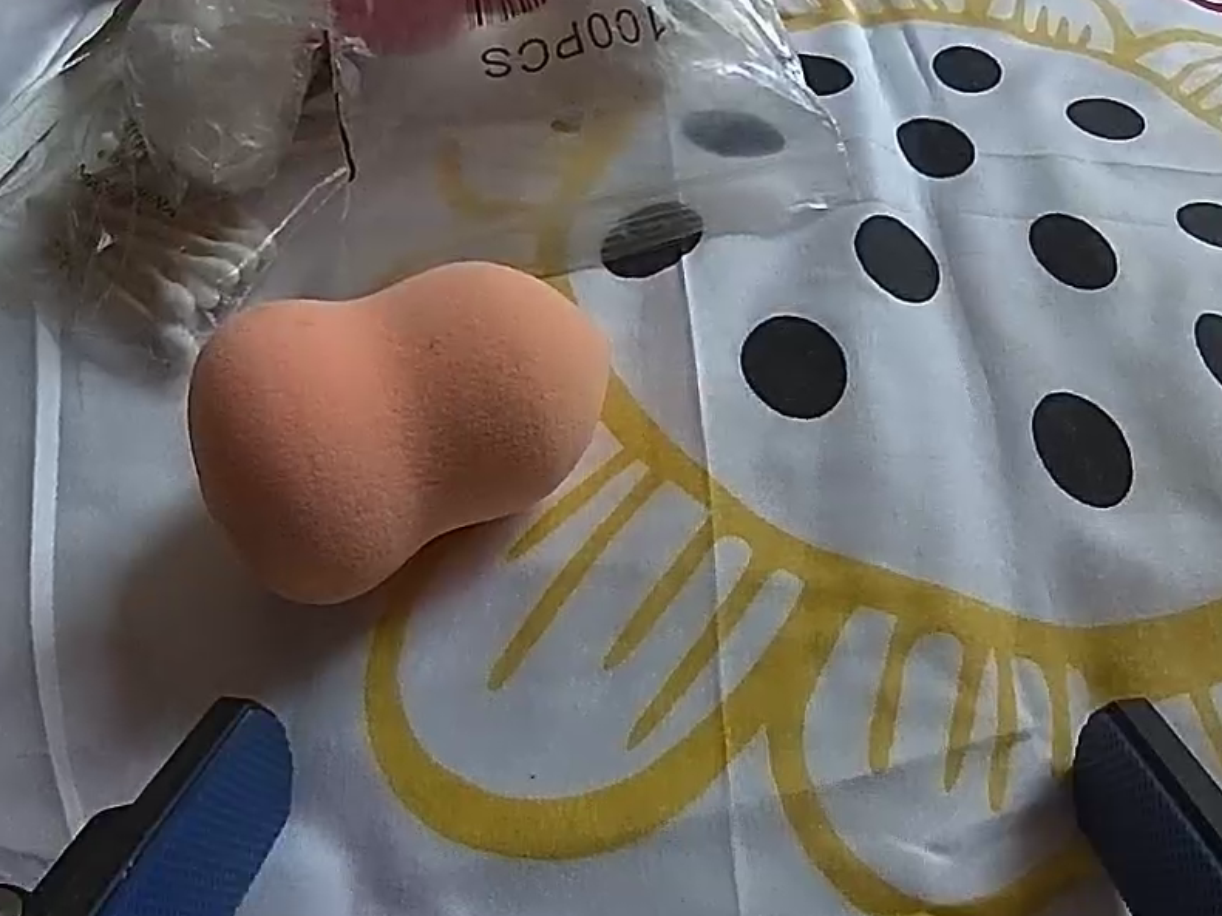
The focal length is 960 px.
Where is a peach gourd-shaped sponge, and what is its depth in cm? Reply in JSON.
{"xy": [402, 414], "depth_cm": 10.8}
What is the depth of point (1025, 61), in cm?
20.8
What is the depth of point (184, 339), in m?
0.147
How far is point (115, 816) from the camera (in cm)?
7.9
